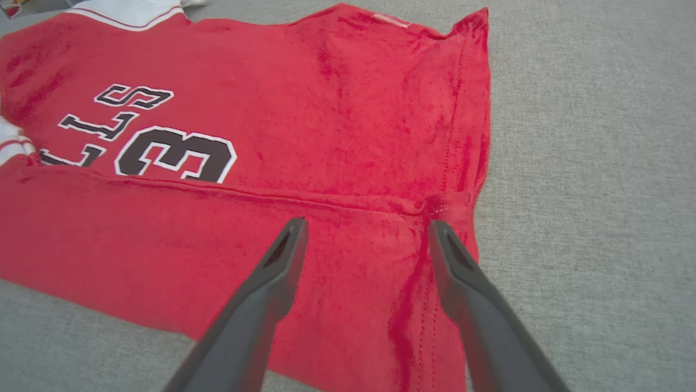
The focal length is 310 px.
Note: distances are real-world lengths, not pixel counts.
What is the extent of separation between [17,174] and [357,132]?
229 mm

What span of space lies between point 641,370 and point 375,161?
150mm

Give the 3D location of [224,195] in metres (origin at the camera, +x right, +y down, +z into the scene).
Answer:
(-0.070, 0.000, 0.175)

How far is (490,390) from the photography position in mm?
61

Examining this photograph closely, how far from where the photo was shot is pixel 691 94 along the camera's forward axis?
0.587 feet

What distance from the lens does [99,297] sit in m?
0.163

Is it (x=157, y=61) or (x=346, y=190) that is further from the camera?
(x=157, y=61)

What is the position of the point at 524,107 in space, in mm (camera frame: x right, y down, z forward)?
(109, -55, 186)

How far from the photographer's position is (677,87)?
183 mm

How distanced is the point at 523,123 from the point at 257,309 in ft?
0.588

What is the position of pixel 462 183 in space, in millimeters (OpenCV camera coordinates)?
(59, -6, 157)

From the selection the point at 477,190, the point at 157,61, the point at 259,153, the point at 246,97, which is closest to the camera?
the point at 477,190

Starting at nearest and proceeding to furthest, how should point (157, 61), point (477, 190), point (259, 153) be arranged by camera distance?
point (477, 190) < point (259, 153) < point (157, 61)

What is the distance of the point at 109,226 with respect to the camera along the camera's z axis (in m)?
0.177

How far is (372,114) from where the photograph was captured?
0.627 feet

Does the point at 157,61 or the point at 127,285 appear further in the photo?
the point at 157,61

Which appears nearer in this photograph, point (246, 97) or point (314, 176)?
point (314, 176)

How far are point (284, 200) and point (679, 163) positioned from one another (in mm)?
216

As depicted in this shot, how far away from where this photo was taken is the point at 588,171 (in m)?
0.158

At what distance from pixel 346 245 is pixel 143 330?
0.111m

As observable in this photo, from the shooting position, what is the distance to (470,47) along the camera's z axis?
0.204 meters

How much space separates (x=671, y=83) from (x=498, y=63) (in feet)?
0.362

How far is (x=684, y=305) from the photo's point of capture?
0.402 ft
